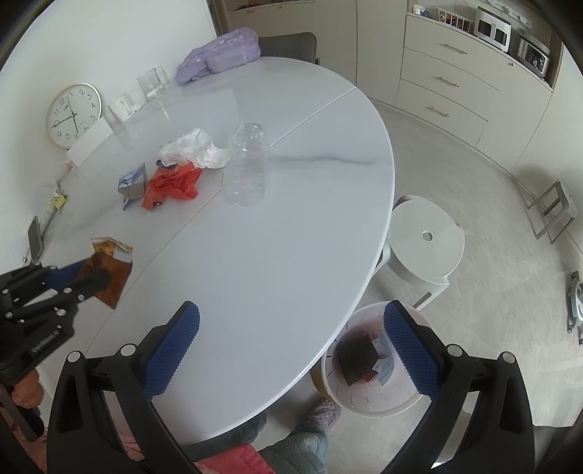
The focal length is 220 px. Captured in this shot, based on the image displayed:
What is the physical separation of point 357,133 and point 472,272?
1.098 metres

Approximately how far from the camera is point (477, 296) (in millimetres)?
859

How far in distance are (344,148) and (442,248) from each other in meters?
0.473

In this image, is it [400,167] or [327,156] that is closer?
[327,156]

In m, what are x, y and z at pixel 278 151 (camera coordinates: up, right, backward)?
(0.147, -0.021, -0.350)

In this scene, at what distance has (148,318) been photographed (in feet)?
0.785

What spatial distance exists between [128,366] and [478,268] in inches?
55.43

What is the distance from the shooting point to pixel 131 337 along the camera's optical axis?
227 mm

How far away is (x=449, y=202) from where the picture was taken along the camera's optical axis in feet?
3.730

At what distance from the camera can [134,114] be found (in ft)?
1.954

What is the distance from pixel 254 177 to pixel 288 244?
0.415ft

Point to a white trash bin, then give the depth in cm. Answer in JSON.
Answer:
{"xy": [368, 397], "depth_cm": 42.8}

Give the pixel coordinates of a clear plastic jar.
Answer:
[248, 171]

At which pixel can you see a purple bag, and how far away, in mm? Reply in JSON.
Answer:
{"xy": [219, 55], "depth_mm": 557}

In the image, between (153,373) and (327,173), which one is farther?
(327,173)

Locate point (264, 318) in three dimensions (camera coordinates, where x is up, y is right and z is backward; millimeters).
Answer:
(-83, -28, -230)

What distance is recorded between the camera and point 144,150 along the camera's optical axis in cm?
43.1

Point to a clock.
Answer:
(73, 115)

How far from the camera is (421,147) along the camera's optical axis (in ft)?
4.535

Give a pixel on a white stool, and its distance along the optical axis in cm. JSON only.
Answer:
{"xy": [425, 241], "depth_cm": 59.1}

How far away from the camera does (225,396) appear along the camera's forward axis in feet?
0.627

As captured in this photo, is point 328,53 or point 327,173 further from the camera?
point 328,53
